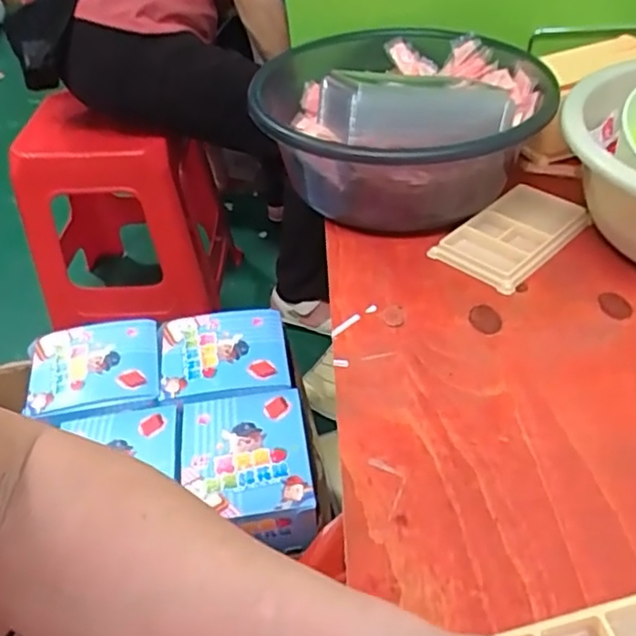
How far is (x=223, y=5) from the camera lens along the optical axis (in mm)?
1166

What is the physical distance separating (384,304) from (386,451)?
0.14m

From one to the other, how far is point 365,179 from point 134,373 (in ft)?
1.50

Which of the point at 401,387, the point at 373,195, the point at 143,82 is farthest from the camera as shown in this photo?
the point at 143,82

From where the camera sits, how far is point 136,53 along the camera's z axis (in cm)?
112.7

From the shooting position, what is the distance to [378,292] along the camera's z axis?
0.51 m

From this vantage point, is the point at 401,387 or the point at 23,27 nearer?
the point at 401,387

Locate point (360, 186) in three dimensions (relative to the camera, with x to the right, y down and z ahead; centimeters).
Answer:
(3.4, -10.6, 51.5)

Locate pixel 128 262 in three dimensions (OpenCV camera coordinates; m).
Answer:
(-0.484, -0.141, 1.641)

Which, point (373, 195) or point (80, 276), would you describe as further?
point (80, 276)

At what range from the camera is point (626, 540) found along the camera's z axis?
34.9 centimetres

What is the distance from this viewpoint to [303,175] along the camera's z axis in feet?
1.81

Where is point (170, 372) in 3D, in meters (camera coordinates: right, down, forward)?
(-0.192, 0.071, 0.837)

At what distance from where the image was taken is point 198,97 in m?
1.11

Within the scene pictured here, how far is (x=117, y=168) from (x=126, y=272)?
1.842 feet

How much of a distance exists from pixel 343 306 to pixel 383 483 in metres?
0.17

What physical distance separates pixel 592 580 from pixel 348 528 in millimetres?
131

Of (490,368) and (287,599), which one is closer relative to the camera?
(287,599)

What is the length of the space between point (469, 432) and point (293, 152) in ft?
0.92

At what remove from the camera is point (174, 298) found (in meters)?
1.28

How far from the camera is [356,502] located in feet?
1.23

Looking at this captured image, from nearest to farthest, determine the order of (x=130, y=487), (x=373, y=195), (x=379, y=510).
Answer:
(x=130, y=487), (x=379, y=510), (x=373, y=195)

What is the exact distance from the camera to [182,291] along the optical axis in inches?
50.18
